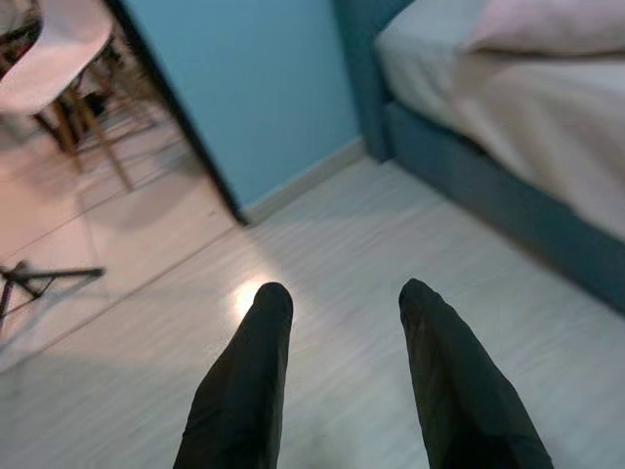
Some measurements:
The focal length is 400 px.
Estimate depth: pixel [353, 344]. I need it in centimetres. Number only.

80.8

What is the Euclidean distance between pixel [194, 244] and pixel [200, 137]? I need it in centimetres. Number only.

32.4

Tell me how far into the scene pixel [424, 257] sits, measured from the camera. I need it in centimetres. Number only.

89.1

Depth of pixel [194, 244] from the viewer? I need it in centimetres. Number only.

109.3

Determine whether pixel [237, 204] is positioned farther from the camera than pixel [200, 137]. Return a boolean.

True

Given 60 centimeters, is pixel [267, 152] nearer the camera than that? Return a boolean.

False

